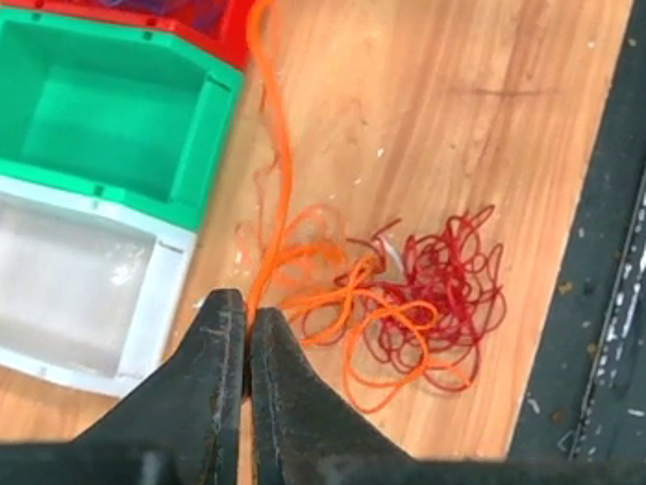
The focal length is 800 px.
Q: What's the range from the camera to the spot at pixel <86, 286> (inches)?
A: 23.1 inches
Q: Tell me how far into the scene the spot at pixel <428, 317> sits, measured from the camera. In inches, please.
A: 21.7 inches
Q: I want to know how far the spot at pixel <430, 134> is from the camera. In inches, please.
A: 22.7 inches
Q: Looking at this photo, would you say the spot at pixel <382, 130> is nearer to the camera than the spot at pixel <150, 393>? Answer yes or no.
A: no
